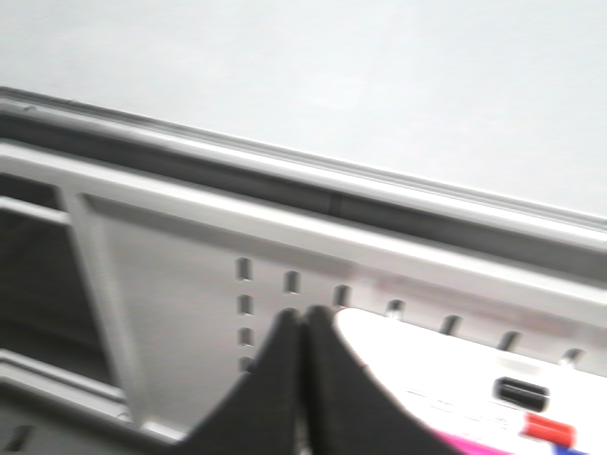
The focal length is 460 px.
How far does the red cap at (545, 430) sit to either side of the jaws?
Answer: right 15.4 cm
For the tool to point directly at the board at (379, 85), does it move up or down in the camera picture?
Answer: up
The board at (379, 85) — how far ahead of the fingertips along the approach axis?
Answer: 15.4 cm
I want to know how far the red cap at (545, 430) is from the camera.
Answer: 30.1 cm
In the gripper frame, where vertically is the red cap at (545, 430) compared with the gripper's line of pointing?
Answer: down 16.2 cm
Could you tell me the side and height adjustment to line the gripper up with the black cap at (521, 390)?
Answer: right 14.8 cm, down 15.3 cm
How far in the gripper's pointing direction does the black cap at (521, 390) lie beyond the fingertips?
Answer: 15.8 cm
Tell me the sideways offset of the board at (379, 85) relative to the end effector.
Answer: right 4.0 cm
